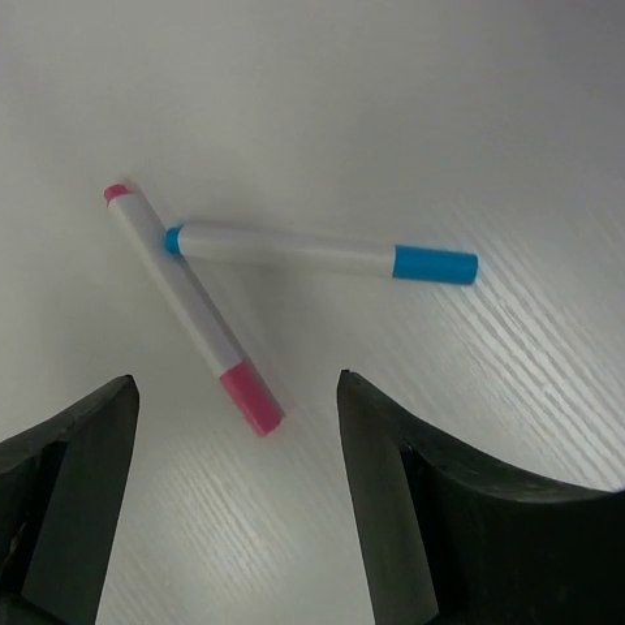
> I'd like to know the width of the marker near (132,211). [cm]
Best guess: 1.5 cm.
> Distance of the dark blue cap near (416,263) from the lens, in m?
Maybe 0.190 m.
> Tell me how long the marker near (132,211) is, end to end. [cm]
Probably 12.2 cm.
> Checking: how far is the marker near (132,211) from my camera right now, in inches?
It's about 8.5 in away.
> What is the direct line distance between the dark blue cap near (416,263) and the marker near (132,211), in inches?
Just about 4.6 in.
